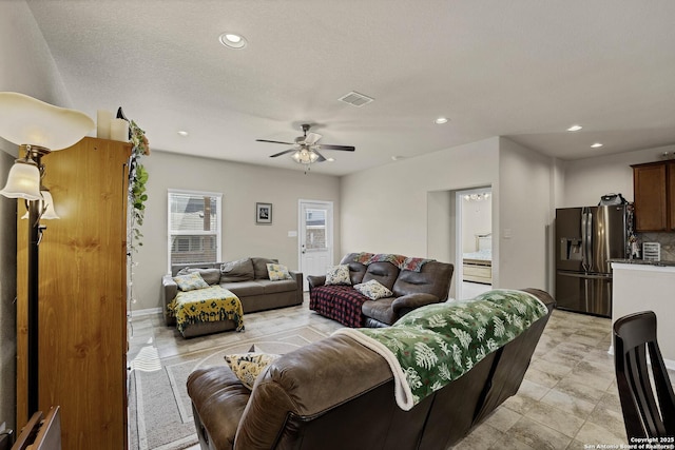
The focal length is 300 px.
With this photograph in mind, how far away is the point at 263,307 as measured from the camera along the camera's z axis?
5.00 metres

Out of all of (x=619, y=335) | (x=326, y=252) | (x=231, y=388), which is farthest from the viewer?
(x=326, y=252)

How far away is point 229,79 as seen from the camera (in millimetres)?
2646

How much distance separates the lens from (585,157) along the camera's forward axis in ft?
18.0

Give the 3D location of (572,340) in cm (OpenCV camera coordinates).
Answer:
(298, 147, 375)

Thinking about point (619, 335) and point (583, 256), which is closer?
point (619, 335)

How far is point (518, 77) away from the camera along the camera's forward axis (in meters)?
2.63

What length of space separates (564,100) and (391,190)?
321cm

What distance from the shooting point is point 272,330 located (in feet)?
13.3

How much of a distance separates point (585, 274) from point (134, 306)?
24.5 ft

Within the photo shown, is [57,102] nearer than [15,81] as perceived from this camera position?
No

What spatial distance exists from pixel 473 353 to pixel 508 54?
226 centimetres

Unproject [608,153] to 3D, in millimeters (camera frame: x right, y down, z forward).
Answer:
(4748, -1259, 5188)

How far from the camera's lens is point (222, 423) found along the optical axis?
1.18 meters

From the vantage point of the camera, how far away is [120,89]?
277cm

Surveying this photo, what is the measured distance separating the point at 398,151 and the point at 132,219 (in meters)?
4.00

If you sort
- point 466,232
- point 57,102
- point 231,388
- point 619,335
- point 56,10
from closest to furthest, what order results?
1. point 619,335
2. point 231,388
3. point 56,10
4. point 57,102
5. point 466,232

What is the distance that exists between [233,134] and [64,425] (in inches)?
136

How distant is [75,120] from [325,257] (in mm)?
6040

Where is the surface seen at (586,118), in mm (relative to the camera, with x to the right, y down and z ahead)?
(3019, -1289, 3578)

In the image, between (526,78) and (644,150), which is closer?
(526,78)

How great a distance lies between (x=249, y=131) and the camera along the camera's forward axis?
13.1 ft

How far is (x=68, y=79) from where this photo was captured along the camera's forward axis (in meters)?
2.62
